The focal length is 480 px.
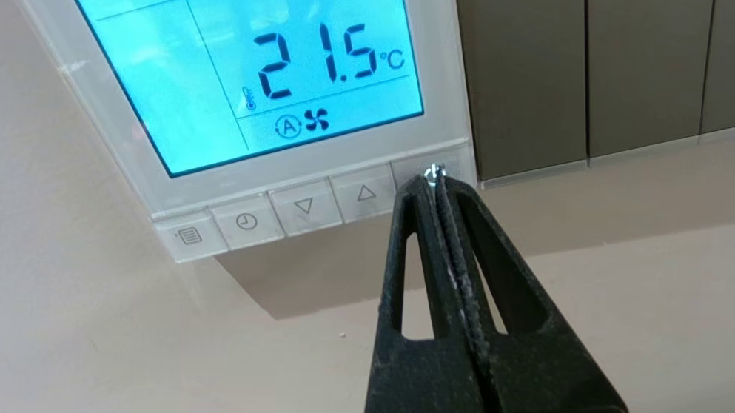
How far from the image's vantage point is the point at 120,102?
4.22 inches

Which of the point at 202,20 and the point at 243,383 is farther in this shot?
the point at 243,383

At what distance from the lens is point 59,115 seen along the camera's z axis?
0.407 feet

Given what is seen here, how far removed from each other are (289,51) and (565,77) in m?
0.066

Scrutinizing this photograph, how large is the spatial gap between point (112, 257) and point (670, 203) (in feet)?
0.588

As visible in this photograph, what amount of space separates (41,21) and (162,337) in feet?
0.361

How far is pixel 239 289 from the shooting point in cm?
15.9

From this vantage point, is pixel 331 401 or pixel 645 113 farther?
pixel 331 401

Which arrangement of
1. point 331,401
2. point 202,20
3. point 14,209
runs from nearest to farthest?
point 202,20
point 14,209
point 331,401

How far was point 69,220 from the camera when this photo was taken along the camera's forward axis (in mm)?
141

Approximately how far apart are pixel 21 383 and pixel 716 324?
0.268 meters

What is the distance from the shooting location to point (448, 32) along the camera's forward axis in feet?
0.344

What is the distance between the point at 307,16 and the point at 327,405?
152mm

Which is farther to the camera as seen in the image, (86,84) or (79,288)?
(79,288)

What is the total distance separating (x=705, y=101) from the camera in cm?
12.1

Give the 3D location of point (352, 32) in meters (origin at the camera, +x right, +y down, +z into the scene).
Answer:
(-0.003, -0.037, 0.103)

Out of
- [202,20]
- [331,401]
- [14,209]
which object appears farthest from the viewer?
[331,401]

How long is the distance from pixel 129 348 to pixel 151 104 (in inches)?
4.04

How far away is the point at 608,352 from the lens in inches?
7.43

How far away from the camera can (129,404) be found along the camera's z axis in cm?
18.5

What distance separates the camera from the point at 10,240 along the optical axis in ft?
0.468

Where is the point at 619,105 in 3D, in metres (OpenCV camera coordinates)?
(0.064, -0.026, 0.120)

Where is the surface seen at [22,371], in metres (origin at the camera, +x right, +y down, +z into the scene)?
(-0.126, 0.060, 0.172)
